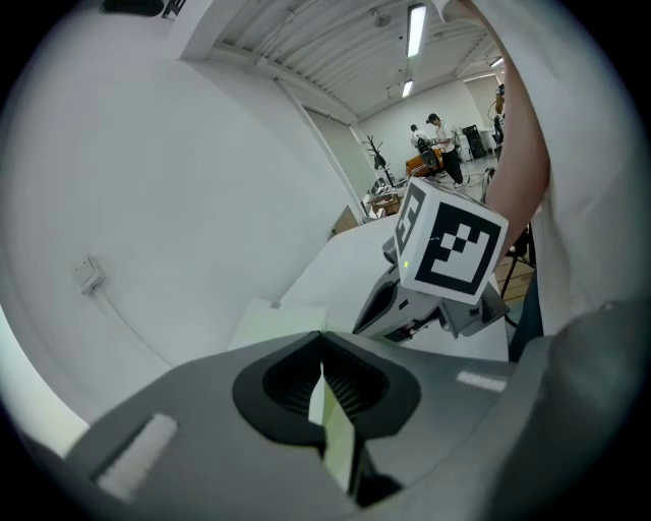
Check whether the surface at <446, 313> lies at a greater depth than the surface at <237, 310>.

No.

Determine whether the surface at <224, 330> is positioned at a distance of less than 30 cm from the camera.

No.

depth of the surface at <354, 259>
In centimeters, please.

51.3

From the camera's point of view, which is nearer: the surface at <262, 129> or the surface at <217, 339>?

surface at <217, 339>

Checking: how far is the surface at <291, 296> from my camera right now (centimeters)?

54.1

